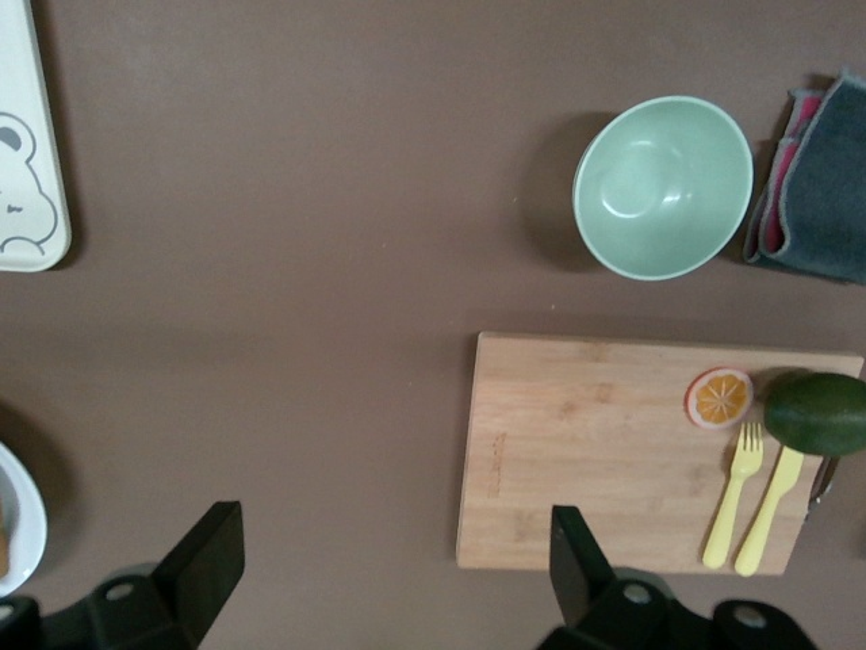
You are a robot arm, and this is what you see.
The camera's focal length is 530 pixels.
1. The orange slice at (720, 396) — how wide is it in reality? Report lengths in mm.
58 mm
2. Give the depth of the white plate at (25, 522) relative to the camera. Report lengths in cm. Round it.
It's 45 cm away.
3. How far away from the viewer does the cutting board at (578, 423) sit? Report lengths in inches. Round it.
It's 18 in away.
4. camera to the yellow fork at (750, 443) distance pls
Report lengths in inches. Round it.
18 in, roughly.
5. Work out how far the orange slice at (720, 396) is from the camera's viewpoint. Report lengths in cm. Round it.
Roughly 44 cm from the viewpoint.
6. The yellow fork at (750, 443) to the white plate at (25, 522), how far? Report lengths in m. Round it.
Estimated: 0.64 m.
